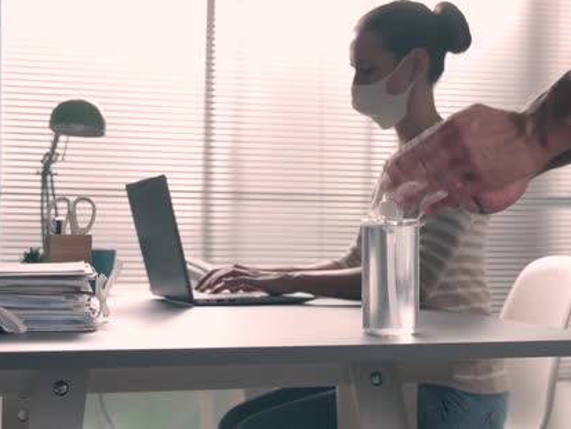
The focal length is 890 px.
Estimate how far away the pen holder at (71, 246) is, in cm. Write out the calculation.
Opposite edges: (44, 247), (92, 247)
Actual size parallel to the image plane: about 11.6 cm
Size in the image = 92 - 44 = 48 px
Distance = focal length * actual size / size in the image = 890 * 11.6 / 48 = 215.1 cm
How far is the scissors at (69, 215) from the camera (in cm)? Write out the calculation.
Opposite edges: (46, 215), (96, 215)
Actual size parallel to the image plane: about 12.8 cm
Size in the image = 96 - 46 = 50 px
Distance = focal length * actual size / size in the image = 890 * 12.8 / 50 = 227.8 cm
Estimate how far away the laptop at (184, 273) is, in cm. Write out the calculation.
Opposite edges: (127, 183), (276, 305)
Actual size parallel to the image plane: about 35.9 cm
Size in the image = sqrt((276 - 127)^2 + (305 - 183)^2) = 193 px
Distance = focal length * actual size / size in the image = 890 * 35.9 / 193 = 165.5 cm
